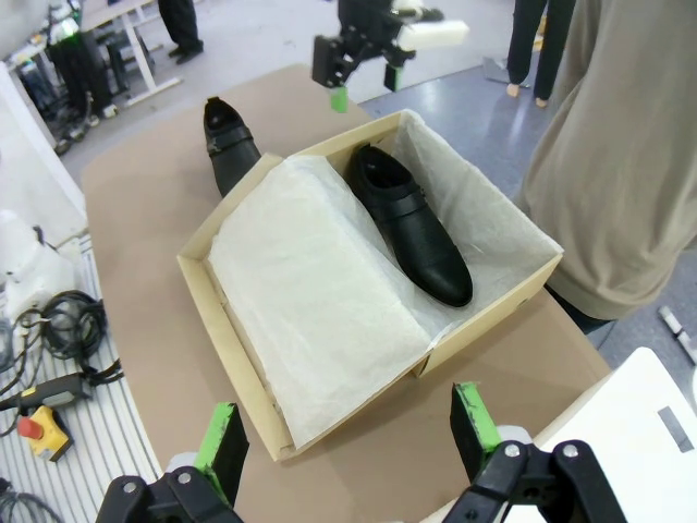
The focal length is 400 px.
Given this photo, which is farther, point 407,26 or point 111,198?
point 111,198

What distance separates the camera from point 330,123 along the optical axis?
72.5cm

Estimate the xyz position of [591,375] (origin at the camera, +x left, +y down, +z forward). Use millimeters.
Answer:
(-319, 130, 428)

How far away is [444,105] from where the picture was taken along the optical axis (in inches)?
74.71

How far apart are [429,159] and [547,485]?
509 millimetres

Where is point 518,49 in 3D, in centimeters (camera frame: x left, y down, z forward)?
(-90.8, -115.5, 168.2)

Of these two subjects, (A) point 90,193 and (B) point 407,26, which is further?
(A) point 90,193

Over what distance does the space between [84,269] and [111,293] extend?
0.15 metres

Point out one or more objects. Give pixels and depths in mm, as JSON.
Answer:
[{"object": "controller", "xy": [49, 426], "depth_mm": 510}]

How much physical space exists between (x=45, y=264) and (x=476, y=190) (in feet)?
2.57

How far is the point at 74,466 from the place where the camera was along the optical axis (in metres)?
0.52

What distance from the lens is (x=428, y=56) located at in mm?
2129

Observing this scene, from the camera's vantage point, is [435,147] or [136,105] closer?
[435,147]

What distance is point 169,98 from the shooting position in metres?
2.15

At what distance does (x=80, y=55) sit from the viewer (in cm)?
180.6

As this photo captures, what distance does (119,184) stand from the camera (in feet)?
2.58

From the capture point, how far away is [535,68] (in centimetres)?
195.4
